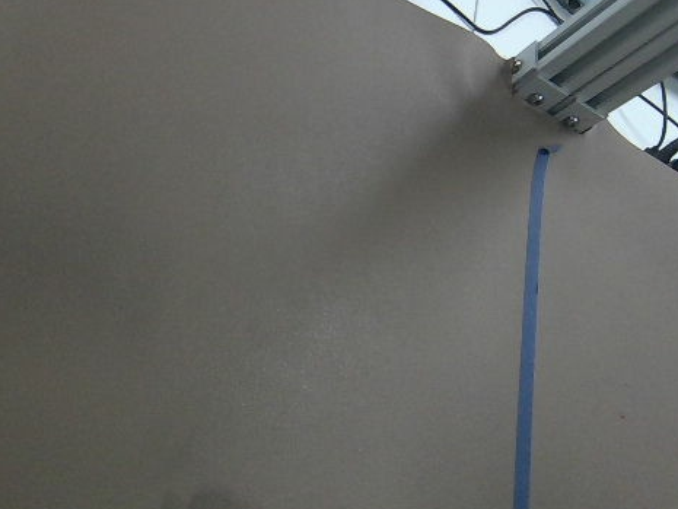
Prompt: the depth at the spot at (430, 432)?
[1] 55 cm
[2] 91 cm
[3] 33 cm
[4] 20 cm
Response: [3]

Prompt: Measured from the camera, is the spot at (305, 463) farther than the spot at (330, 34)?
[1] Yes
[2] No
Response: [2]

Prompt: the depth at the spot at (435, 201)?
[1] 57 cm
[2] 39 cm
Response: [2]

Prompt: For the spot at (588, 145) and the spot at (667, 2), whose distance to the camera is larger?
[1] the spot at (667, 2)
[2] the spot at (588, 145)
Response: [2]

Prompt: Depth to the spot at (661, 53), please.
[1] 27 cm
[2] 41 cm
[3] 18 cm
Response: [2]

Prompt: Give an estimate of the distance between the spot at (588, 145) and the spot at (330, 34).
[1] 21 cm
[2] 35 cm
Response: [1]

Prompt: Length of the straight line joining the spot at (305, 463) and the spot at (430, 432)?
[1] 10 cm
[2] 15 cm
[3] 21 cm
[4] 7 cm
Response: [4]

